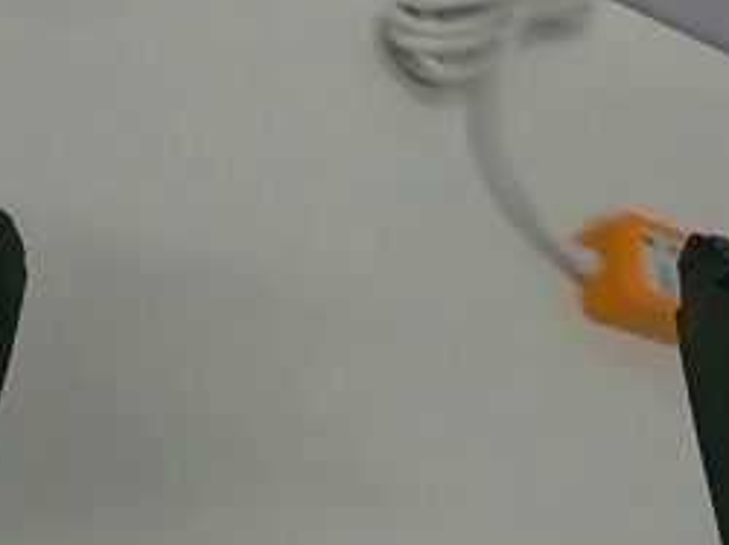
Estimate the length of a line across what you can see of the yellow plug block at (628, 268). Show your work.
Actual span ≈ 5.7 cm
Opposite edges: (622, 328), (635, 213)
Span in pixels = √((635 - 622)² + (328 - 213)²) = 116 px
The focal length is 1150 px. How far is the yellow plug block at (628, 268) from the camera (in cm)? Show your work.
Distance = focal length × actual span / span in pixels = 1150 × 5.7 / 116 = 56.5 cm
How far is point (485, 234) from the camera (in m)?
0.54
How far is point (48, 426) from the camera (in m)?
0.38
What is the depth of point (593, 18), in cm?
67.9
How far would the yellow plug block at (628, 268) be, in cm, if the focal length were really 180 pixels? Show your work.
Distance = focal length × actual span / span in pixels = 180 × 5.7 / 116 = 8.8 cm
